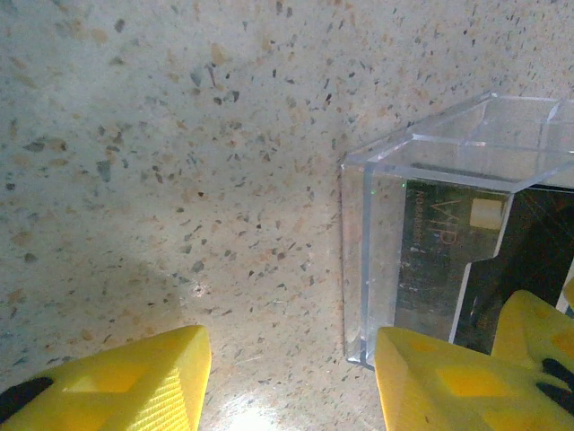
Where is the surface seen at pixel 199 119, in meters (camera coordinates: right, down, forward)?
(-0.020, -0.022, 0.080)

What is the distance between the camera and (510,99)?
0.566 feet

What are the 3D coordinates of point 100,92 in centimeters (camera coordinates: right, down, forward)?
(-3.5, -2.3, 6.6)

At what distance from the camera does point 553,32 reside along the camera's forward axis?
0.177 metres

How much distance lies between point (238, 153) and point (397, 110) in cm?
6.5

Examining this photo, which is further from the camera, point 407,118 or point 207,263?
point 407,118

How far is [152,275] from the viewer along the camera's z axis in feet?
0.286

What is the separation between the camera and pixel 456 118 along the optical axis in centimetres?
14.5

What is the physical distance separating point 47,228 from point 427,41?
124mm

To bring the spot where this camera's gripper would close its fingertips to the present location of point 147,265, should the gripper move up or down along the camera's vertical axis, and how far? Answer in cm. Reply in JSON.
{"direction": "up", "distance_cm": 2.2}

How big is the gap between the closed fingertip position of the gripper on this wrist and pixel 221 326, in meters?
0.027

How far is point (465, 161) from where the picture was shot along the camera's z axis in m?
0.119

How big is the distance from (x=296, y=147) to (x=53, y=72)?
0.059 m

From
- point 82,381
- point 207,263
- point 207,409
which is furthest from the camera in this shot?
point 207,409

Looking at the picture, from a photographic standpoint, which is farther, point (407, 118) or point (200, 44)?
point (407, 118)

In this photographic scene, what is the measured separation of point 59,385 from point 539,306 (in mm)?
135

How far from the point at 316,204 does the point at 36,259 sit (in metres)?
0.076

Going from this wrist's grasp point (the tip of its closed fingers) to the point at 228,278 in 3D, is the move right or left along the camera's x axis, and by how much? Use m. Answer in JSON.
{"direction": "left", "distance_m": 0.019}

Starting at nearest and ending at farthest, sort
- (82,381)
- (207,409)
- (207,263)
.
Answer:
(82,381) < (207,263) < (207,409)

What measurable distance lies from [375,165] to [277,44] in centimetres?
5.1

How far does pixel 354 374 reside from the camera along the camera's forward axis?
18.2cm

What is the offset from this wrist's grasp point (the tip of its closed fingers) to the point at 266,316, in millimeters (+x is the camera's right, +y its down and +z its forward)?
(-8, 1, 27)

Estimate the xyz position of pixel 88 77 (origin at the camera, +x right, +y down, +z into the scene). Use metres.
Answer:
(-0.037, -0.025, 0.064)

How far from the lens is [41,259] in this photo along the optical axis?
7.0 centimetres

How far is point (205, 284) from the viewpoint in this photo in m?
0.099

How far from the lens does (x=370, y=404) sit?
213 millimetres
